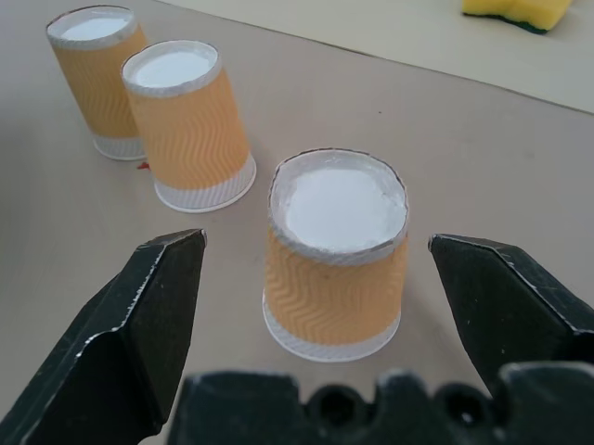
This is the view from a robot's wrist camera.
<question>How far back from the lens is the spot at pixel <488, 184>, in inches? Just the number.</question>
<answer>10.4</answer>
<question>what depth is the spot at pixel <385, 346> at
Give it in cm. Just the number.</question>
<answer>18.8</answer>
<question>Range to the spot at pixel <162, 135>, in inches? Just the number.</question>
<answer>8.3</answer>
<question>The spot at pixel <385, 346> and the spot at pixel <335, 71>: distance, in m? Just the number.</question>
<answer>0.286</answer>
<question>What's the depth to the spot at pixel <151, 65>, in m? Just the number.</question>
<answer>0.206</answer>
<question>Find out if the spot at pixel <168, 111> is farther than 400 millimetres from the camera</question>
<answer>No</answer>
